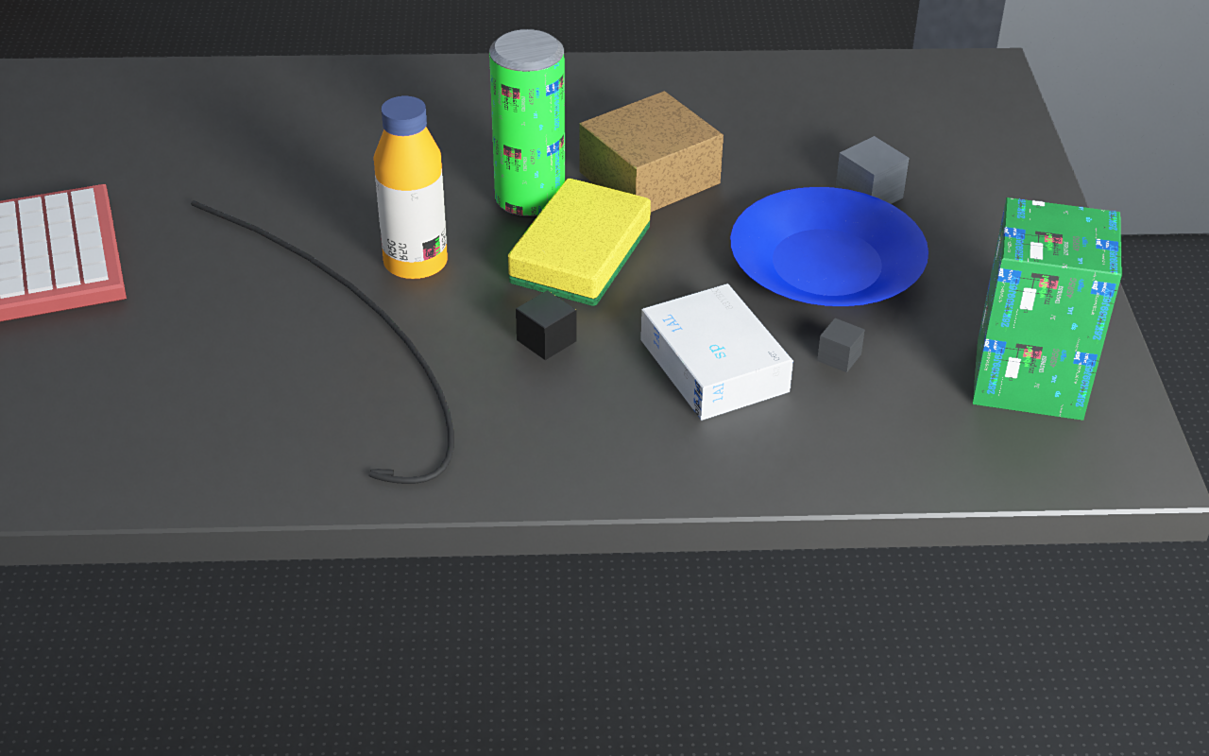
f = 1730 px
> In three-dimensional space, how far apart are the block at (873,170) and the spot at (598,107)?
0.8 feet
> In three-dimensional space, how far apart are the bottle at (410,192) and the box at (1047,307)?
1.4 feet
> In three-dimensional space, how far apart are the spot at (1087,171) and the cube at (546,325)?
4.3 feet
> In three-dimensional space, how far apart are the spot at (539,8) and the spot at (1053,398)?
5.9 feet
